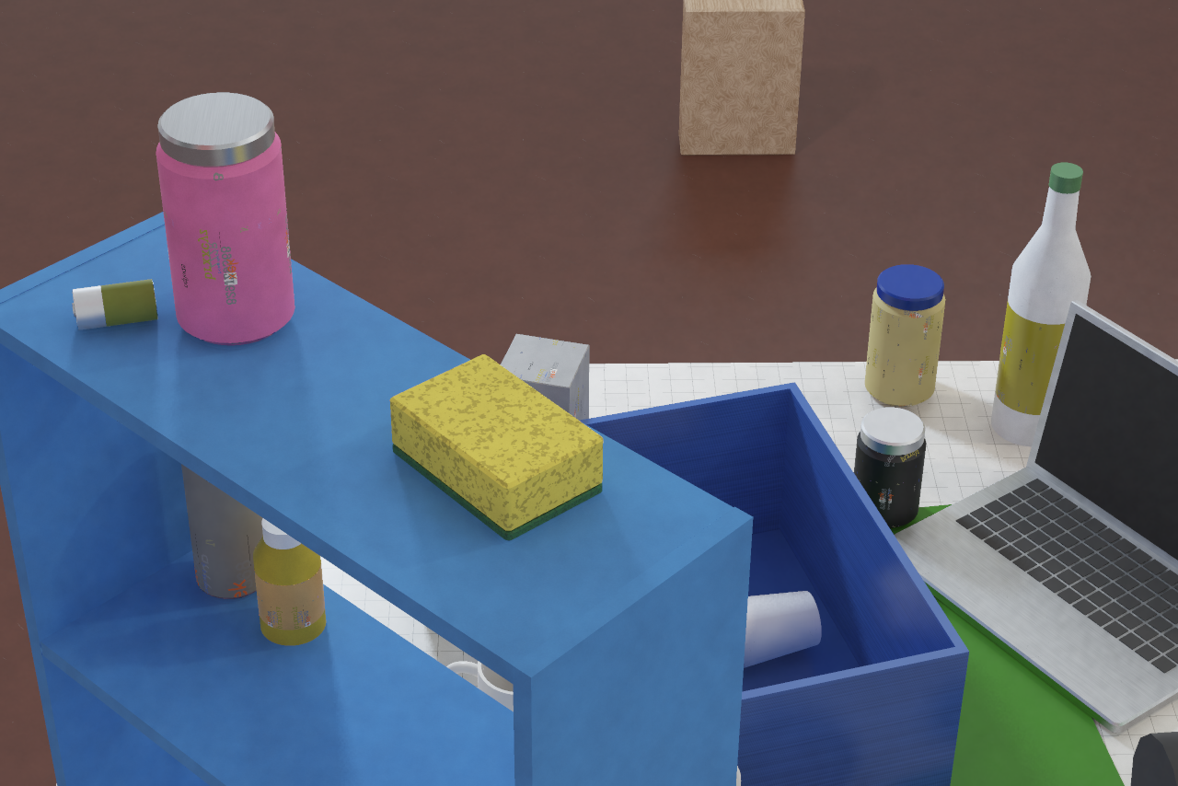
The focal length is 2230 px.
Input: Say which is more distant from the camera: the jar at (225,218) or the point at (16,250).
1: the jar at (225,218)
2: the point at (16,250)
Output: 2
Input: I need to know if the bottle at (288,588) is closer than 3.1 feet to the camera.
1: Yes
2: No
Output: 2
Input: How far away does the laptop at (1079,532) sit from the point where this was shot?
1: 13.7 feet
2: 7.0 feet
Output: 2
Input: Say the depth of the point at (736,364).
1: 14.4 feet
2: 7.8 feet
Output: 2
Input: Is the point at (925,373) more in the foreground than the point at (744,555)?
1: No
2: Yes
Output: 1
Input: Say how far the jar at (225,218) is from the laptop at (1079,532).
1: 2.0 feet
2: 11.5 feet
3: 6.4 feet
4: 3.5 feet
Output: 4
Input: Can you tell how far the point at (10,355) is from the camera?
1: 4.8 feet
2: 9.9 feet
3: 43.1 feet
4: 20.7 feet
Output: 1
